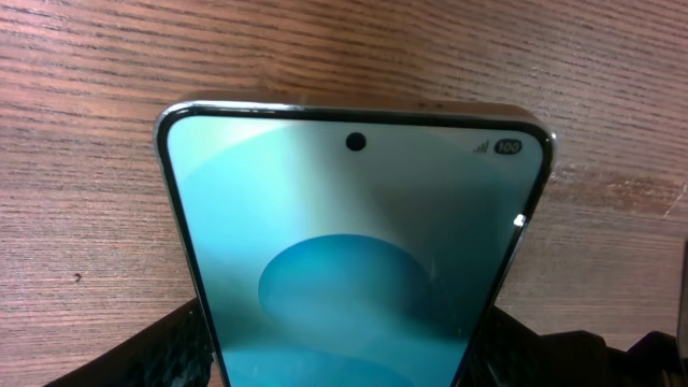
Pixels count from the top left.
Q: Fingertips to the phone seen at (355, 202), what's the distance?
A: ~4.3cm
